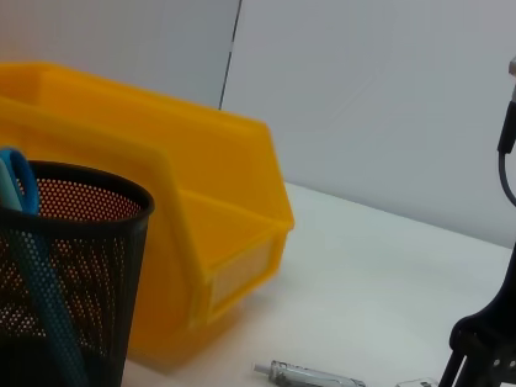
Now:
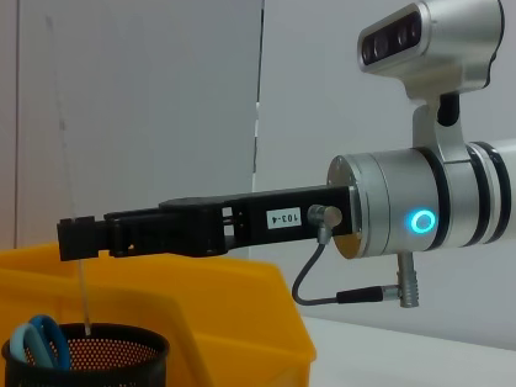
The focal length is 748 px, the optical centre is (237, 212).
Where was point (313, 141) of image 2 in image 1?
out of view
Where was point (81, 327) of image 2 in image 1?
[52, 166]
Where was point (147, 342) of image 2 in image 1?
[130, 194]
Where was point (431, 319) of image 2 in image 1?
[399, 194]
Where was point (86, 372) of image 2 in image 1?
[62, 222]
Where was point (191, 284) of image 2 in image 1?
[169, 130]
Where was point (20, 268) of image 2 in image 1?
out of view
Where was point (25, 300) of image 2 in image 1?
out of view
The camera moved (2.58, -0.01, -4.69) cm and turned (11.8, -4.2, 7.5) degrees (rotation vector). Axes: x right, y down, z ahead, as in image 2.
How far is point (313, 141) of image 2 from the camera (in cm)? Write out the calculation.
Match in image 1: out of view, so can't triangulate
Estimated depth: about 87.6 cm
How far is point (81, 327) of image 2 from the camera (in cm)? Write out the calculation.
Match in image 1: (52, 166)
Lens distortion: small
Without the rotation = (52, 166) rotated by (-11.8, 4.2, -7.5) degrees = (113, 341)
Shift in x = 113 - 81 = 32 px
Pixels from centre = 113 - 237 = -124 px
Depth = (focal length * move right - pixels from centre * move ahead) / shift = (748 * 2.58 - (-124) * (-4.69)) / 32 = (1929.84 - 581.56) / 32 = 1348.28 / 32 = 42.1 cm
